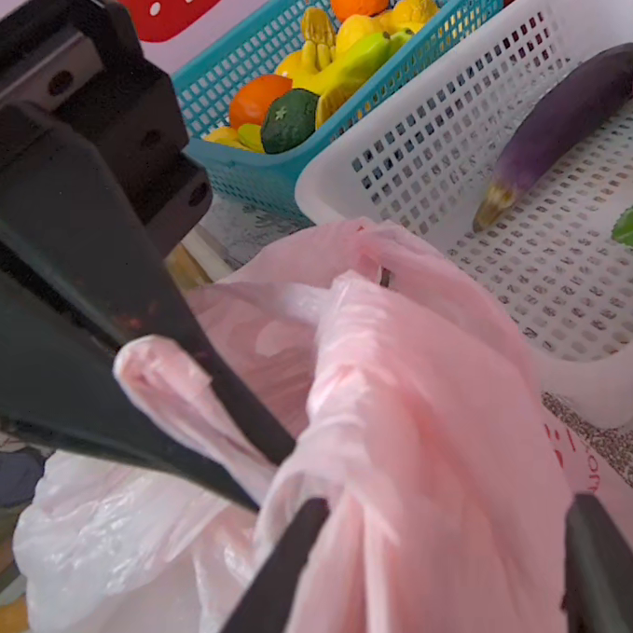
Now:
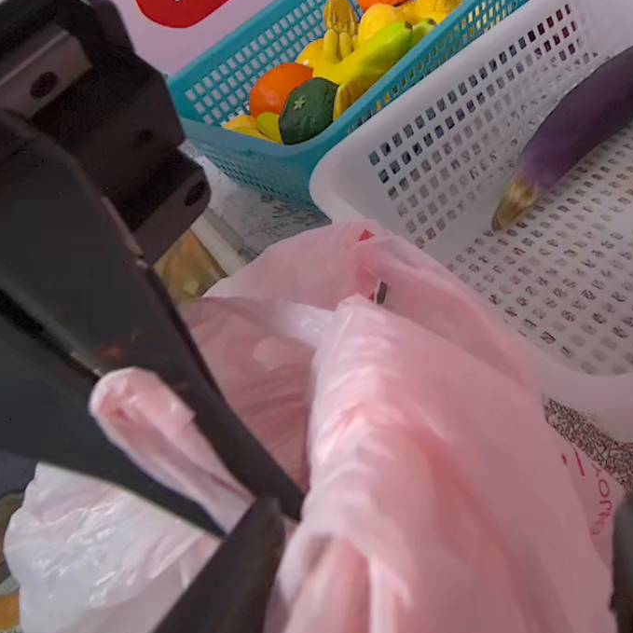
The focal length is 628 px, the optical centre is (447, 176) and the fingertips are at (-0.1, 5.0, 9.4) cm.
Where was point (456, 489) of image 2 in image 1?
[442, 449]
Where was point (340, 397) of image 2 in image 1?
[338, 355]
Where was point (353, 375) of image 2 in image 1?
[351, 337]
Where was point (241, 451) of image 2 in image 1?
[256, 420]
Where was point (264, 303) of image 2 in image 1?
[266, 287]
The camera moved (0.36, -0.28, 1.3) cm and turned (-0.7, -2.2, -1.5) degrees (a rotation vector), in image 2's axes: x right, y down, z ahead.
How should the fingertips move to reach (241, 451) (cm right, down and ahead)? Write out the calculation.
In image 1: (256, 420)
Lens distortion: small
With the camera's turn undone = (256, 420) rotated by (0.7, 2.2, 1.5) degrees = (277, 404)
Disparity in y = 404 - 451 = -47 px
Pixels from centre = 404 - 176 = 228 px
Depth = (focal length · move down - pixels from centre · move ahead) / disparity = (628 · (-0.28) - 228 · 1.3) / (-47) = (-175.84 - 296.4) / (-47) = -472.24 / (-47) = 10.0 cm
Right of the camera ≈ -3.3 cm
Down from the camera ≈ 4.1 cm
From the fingertips = (right, down, depth) - fingertips = (-3.3, 4.1, 10.0) - (-0.1, 5.0, 9.4) = (-3.2, -0.9, 0.6) cm
Would the fingertips close on that exact spot? maybe
